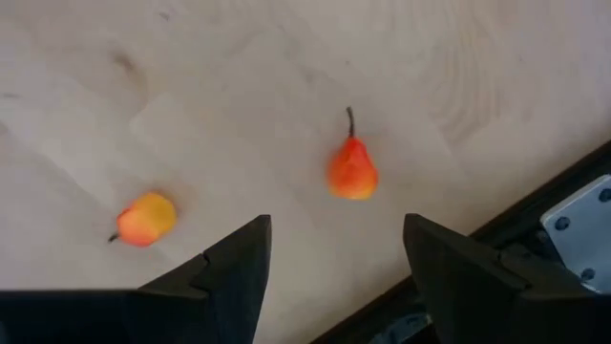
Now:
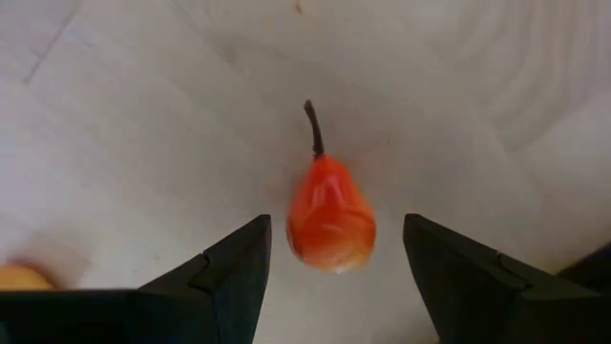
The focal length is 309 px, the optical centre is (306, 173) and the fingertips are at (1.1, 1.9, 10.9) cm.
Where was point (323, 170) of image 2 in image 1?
[353, 143]
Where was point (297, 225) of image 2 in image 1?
[335, 170]
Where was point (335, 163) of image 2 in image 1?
[359, 140]
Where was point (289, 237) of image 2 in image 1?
[328, 177]
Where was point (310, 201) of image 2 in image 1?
[346, 159]
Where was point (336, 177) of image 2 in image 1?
[360, 147]
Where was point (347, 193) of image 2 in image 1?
[365, 154]
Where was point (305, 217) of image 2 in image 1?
[340, 168]
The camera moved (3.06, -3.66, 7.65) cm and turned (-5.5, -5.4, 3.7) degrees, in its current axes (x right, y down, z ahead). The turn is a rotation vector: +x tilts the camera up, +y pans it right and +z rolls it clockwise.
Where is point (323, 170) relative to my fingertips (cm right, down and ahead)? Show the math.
Match in image 1: (353, 143)
Lens distortion: small
With the camera's turn undone = (353, 143) rotated by (5.5, 5.4, -3.7) degrees = (381, 108)
Parallax in y = 108 − 170 = -62 px
Pixels from centre = 108 − 173 = -65 px
Depth = (focal length × move down − pixels from centre × move ahead) ÷ parallax = (309 × (-3.66) − (-65) × 7.65) ÷ (-62) = (-1130.94 − (-497.25)) ÷ (-62) = -633.69 ÷ (-62) = 10.2 cm
Right of the camera = (x − centre x) × depth ÷ focal length = (323 − 306) × 10.2 ÷ 309 = 0.6 cm
Down from the camera = (y − centre y) × depth ÷ focal length = (170 − 173) × 10.2 ÷ 309 = -0.1 cm
Offset = (right, down, depth) − fingertips = (0.6, -0.1, 10.2) − (1.1, 1.9, 10.9) = (-0.5, -2.0, -0.7) cm
Would closing now pinch that exact spot? no
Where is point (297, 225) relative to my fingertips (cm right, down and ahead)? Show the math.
Match in image 1: (335, 170)
Lens distortion: small
With the camera's turn undone = (335, 170) rotated by (5.5, 5.4, -3.7) degrees = (364, 137)
Parallax in y = 137 − 225 = -88 px
Pixels from centre = 137 − 173 = -36 px
Depth = (focal length × move down − pixels from centre × move ahead) ÷ parallax = (309 × (-3.66) − (-36) × 7.65) ÷ (-88) = (-1130.94 − (-275.4)) ÷ (-88) = -855.54 ÷ (-88) = 9.7 cm
Right of the camera = (x − centre x) × depth ÷ focal length = (297 − 306) × 9.7 ÷ 309 = -0.3 cm
Down from the camera = (y − centre y) × depth ÷ focal length = (225 − 173) × 9.7 ÷ 309 = 1.6 cm
Offset = (right, down, depth) − fingertips = (-0.3, 1.6, 9.7) − (1.1, 1.9, 10.9) = (-1.4, -0.3, -1.2) cm
Would closing now pinch that exact spot? yes
